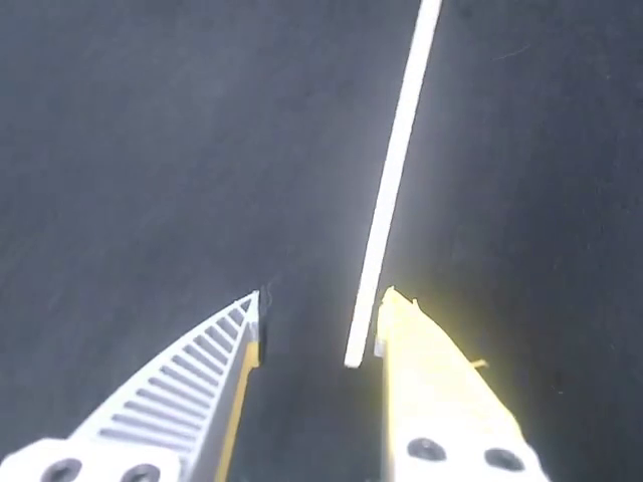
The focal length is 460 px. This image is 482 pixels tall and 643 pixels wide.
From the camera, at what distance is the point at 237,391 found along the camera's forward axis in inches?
3.88

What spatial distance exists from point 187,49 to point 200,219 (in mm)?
65

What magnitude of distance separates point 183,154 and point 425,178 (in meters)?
0.091

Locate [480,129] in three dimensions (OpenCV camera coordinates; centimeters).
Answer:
(6.7, -4.1, 17.9)

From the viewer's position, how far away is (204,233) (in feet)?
0.538

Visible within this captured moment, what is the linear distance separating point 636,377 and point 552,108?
10.6 cm

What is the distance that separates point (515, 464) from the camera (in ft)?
0.240

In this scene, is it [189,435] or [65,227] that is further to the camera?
[65,227]

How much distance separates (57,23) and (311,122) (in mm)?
103

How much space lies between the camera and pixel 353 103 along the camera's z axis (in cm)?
17.3

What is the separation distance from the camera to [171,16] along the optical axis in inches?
6.86

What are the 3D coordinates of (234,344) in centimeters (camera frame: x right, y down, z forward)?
(-1.7, 2.4, 10.1)

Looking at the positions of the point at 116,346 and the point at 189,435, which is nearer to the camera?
the point at 189,435

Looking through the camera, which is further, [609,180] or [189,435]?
[609,180]

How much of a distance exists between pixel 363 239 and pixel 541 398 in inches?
3.42

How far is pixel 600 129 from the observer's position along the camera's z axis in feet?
0.590

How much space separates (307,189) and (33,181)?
9.8 centimetres

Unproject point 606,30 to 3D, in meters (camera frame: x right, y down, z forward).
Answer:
(0.120, -0.083, 0.185)

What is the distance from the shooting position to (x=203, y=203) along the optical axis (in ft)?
0.542

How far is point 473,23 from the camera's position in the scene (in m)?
0.184

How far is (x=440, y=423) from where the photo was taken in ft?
0.258
